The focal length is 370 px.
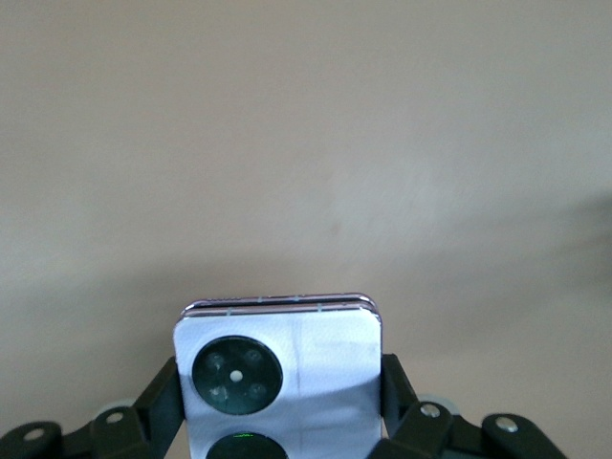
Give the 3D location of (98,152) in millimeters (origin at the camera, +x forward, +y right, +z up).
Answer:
(305, -174, 65)

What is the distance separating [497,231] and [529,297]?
0.066 meters

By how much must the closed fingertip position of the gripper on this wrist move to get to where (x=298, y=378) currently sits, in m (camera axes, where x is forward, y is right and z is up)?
(-0.033, 0.007, 0.008)

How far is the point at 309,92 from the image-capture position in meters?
0.320

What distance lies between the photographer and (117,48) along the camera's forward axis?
0.309 meters

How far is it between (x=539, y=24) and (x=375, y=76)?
166 mm

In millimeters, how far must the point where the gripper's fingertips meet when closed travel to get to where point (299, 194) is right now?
178

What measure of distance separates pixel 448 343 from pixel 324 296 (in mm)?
231

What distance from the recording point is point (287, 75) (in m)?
0.319

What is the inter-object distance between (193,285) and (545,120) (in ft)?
1.141

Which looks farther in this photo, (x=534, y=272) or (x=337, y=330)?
(x=534, y=272)

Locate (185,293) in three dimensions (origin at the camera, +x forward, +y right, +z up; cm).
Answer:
(30.7, -10.2, -5.2)

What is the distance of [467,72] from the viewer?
13.11 inches

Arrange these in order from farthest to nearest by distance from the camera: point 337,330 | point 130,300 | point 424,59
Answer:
1. point 424,59
2. point 130,300
3. point 337,330

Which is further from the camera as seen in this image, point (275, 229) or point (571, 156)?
point (571, 156)

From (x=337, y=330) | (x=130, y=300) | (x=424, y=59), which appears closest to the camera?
(x=337, y=330)

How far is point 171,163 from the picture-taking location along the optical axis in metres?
0.309

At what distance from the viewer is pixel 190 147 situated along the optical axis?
311 millimetres

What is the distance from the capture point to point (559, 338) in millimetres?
332

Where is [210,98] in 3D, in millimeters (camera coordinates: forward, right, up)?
(313, -83, 112)

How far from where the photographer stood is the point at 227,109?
0.314 m

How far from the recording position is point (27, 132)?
301mm

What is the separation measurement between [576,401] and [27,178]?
512mm

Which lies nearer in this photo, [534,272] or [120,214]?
[120,214]

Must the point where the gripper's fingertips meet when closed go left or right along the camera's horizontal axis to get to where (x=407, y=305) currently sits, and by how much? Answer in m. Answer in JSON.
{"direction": "right", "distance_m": 0.097}

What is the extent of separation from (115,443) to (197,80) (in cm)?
28.8

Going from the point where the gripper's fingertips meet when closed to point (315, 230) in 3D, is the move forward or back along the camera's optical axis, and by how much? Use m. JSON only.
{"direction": "forward", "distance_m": 0.153}
